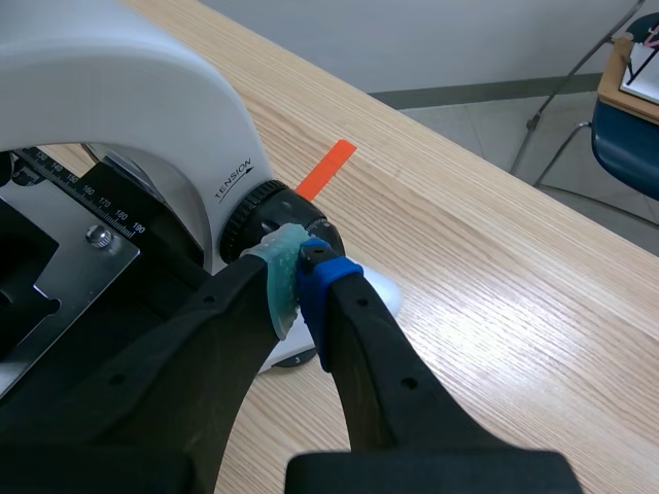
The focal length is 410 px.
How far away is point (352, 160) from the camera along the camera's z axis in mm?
404

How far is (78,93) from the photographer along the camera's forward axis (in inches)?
4.30

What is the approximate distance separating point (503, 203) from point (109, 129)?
351 mm

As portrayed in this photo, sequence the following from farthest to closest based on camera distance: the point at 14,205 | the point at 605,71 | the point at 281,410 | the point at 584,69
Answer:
the point at 584,69
the point at 605,71
the point at 281,410
the point at 14,205

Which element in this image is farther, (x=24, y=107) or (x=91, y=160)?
(x=91, y=160)

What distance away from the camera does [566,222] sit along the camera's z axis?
0.381 metres

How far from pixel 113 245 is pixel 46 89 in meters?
0.071

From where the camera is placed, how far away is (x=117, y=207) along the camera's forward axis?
0.551ft

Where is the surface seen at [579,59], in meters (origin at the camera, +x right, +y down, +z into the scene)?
(0.714, -0.546, 1.167)

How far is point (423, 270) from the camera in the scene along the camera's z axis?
35.9cm

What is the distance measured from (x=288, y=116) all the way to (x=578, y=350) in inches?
13.70

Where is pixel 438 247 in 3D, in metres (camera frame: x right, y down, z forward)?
(0.093, 0.002, 0.368)

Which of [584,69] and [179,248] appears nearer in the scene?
[179,248]

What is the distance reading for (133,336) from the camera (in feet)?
0.484

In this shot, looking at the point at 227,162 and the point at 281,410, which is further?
the point at 281,410

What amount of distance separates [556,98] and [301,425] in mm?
1449

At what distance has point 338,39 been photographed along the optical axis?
3.412 ft

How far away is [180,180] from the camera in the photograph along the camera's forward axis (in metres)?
0.164

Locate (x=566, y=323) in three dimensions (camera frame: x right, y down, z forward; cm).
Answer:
(19.8, 6.8, 34.2)

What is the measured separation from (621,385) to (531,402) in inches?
3.06

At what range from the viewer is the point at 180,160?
5.98 inches

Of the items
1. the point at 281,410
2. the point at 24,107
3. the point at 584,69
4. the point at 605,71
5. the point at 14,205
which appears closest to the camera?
the point at 24,107

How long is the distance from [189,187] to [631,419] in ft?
1.200
